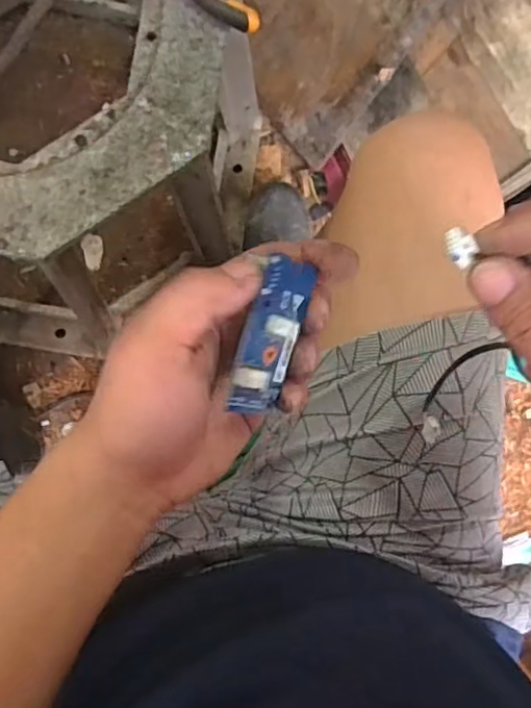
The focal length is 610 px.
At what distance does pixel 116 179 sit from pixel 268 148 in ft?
1.411

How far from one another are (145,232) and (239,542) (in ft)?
1.902

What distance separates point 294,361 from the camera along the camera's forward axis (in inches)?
10.76

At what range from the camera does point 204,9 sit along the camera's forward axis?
52.1 centimetres

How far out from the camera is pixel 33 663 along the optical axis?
0.845 feet

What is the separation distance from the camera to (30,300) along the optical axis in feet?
2.796

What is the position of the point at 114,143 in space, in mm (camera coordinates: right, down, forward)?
(-122, -169, 509)

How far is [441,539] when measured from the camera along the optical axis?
1.289 ft

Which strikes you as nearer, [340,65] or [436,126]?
[436,126]

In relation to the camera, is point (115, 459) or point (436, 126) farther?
point (436, 126)

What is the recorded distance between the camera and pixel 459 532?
15.60 inches

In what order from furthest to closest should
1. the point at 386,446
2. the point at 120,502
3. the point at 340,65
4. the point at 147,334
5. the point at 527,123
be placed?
the point at 340,65, the point at 527,123, the point at 386,446, the point at 120,502, the point at 147,334

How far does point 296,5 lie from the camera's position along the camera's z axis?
78.1 centimetres

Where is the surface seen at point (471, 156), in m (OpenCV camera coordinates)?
(0.130, -0.124, 0.402)

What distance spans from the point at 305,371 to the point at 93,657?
19.1cm

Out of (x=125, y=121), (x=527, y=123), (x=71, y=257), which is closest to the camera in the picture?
(x=125, y=121)

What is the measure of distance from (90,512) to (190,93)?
0.389 meters

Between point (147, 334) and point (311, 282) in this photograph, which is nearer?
point (147, 334)

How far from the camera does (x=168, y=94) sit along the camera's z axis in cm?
51.8

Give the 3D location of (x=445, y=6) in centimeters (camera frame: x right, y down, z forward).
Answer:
(19.5, -37.4, 70.1)

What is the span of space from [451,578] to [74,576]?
0.246 m

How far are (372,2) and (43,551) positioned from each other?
70.7 centimetres

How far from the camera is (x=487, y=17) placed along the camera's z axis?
0.670 metres
